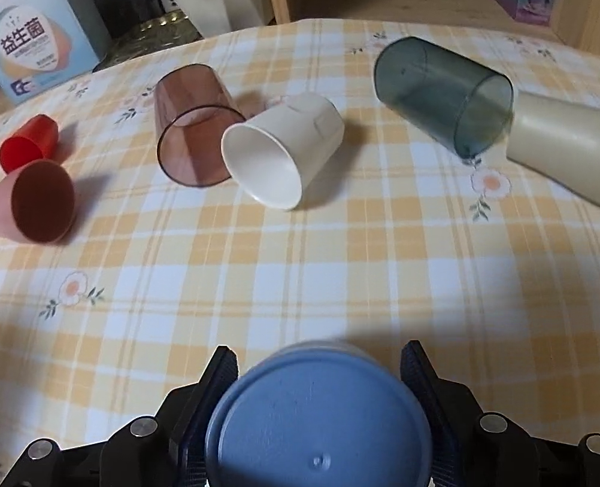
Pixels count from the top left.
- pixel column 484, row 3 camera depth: 478 millimeters
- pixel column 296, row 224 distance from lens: 244 millimeters
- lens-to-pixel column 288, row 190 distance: 251 millimeters
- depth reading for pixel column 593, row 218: 209 millimeters
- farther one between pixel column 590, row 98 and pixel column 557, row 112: pixel column 590, row 98
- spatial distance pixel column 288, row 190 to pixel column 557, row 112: 197 millimeters
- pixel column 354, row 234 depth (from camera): 233 millimeters
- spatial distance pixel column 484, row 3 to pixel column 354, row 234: 552 millimeters
